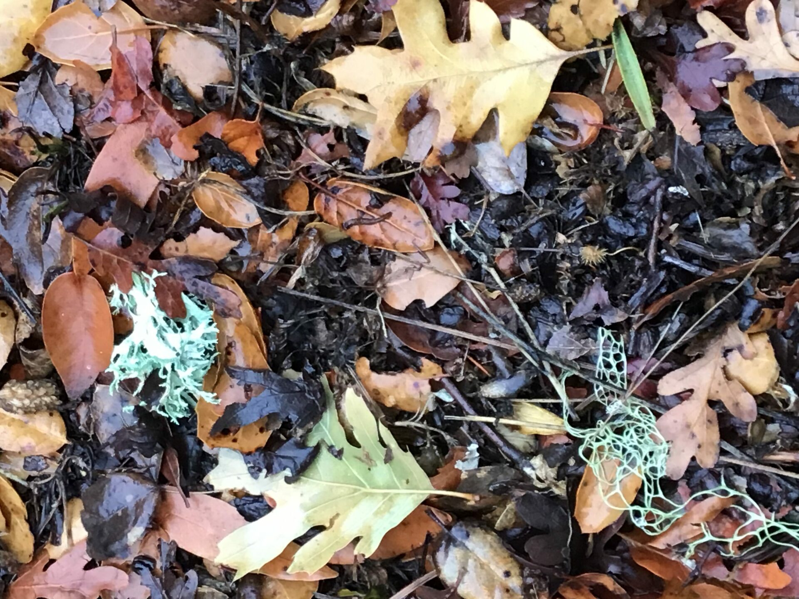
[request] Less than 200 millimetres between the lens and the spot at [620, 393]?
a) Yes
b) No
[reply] b
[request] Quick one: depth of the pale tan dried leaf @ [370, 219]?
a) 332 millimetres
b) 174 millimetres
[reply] a
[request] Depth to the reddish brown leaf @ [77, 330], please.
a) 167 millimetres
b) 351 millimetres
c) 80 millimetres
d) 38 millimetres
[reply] b
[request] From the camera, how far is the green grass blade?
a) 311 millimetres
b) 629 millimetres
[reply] a
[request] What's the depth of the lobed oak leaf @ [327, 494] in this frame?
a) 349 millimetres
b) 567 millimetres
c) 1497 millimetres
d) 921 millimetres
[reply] a
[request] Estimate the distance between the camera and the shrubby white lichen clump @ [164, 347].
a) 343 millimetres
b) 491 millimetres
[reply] a
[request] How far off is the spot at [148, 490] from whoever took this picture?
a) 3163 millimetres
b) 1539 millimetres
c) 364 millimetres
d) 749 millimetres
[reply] c
